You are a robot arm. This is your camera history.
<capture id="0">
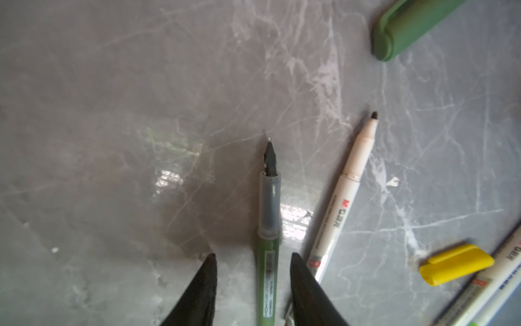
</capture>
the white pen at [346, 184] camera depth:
9.3 centimeters
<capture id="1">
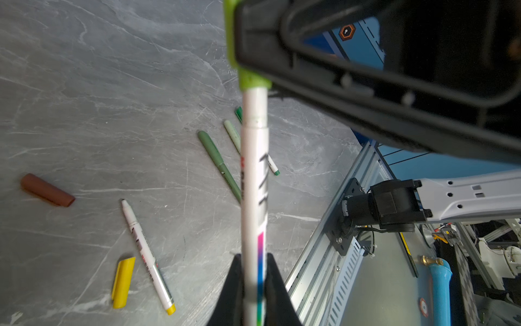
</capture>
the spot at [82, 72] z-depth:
23.2 centimeters
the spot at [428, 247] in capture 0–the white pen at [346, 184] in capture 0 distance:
8.7 centimeters
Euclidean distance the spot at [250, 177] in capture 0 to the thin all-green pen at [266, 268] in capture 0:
4.6 centimeters
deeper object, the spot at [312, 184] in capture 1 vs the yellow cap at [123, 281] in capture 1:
the spot at [312, 184] in capture 1
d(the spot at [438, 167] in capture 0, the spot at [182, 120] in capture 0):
14.4 centimeters
